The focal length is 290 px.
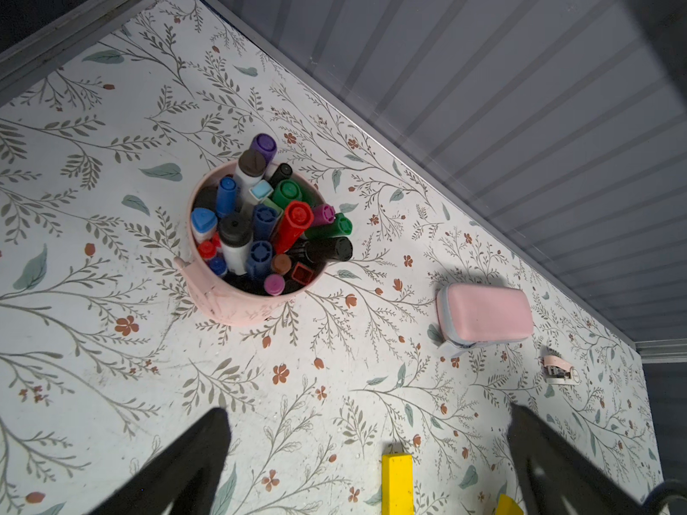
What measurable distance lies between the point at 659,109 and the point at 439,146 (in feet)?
0.855

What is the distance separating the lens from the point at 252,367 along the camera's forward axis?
26.5cm

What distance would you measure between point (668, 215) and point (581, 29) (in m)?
0.320

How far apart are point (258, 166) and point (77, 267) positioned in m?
0.176

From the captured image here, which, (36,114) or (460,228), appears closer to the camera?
(36,114)

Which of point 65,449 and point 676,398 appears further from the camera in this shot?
point 676,398

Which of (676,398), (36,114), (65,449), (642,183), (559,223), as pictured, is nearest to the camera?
(65,449)

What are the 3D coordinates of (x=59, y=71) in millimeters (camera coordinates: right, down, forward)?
(-242, -150, 269)

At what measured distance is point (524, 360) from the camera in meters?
0.436

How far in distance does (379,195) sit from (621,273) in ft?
1.707

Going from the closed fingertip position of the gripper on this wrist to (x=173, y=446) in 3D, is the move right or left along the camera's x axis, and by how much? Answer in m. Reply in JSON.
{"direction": "left", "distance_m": 0.052}

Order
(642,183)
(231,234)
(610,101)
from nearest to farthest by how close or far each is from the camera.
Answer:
(231,234)
(610,101)
(642,183)

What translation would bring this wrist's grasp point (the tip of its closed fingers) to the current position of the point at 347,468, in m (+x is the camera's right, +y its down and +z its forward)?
(-0.004, 0.138, 0.180)

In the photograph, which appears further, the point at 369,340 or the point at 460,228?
the point at 460,228

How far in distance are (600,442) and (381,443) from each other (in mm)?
457

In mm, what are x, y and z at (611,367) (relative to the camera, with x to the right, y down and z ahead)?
(560, 215, 555)

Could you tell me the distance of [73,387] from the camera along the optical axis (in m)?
0.214

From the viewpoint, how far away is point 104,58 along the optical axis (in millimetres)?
290

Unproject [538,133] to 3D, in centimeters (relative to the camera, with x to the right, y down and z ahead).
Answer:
(27.1, -16.2, 37.9)

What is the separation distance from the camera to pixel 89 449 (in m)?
0.208

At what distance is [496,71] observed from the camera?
342 mm

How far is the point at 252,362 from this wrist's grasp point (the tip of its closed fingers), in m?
0.197

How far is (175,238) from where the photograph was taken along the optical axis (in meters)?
0.269

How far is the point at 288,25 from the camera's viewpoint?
0.391 metres

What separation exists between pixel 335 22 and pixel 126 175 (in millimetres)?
296

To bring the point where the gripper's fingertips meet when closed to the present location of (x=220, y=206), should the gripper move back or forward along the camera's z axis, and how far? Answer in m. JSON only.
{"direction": "forward", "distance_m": 0.066}

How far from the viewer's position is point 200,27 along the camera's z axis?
347 mm
